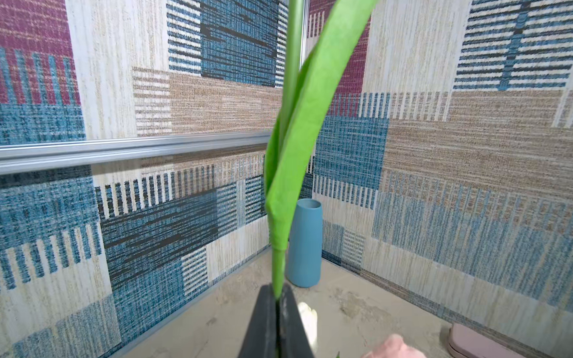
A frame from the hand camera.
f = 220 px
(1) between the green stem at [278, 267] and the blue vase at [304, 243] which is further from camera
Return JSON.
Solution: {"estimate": "blue vase"}
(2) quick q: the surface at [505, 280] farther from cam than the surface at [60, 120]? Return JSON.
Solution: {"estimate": true}
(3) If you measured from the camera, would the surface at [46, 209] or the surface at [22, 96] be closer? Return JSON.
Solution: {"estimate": "surface at [22, 96]"}
